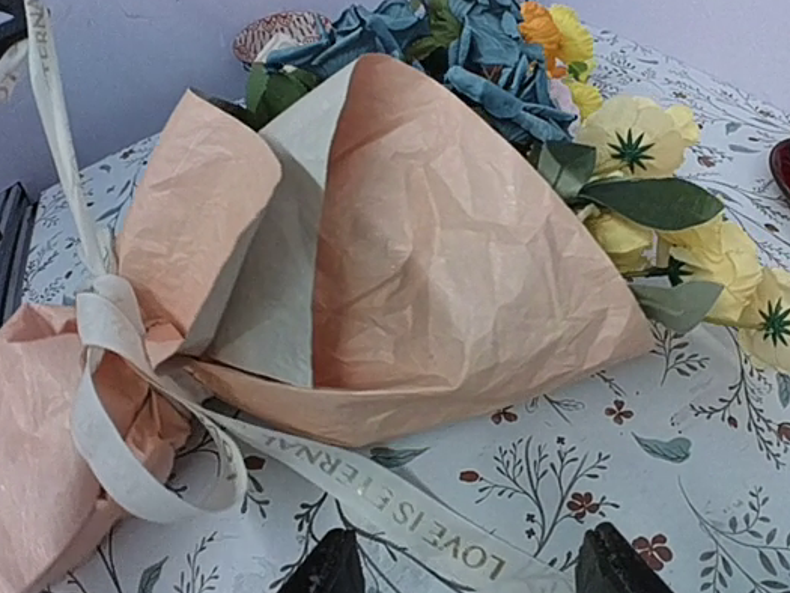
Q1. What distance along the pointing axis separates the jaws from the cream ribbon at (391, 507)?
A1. approximately 80 mm

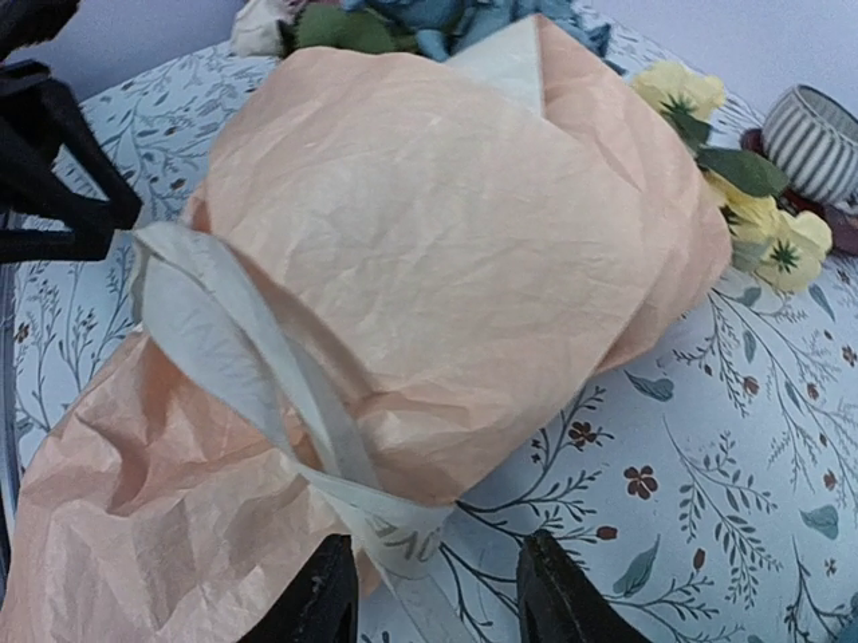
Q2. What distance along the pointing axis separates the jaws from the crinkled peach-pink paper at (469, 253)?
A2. approximately 72 mm

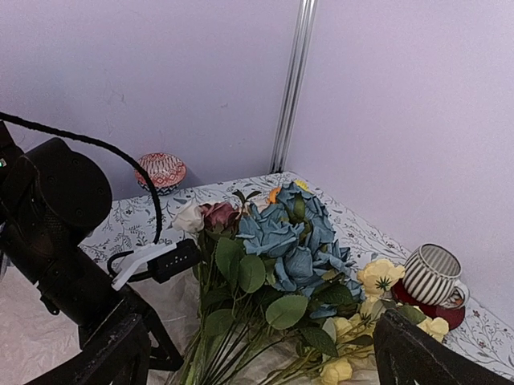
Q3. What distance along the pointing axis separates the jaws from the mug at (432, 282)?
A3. approximately 186 mm

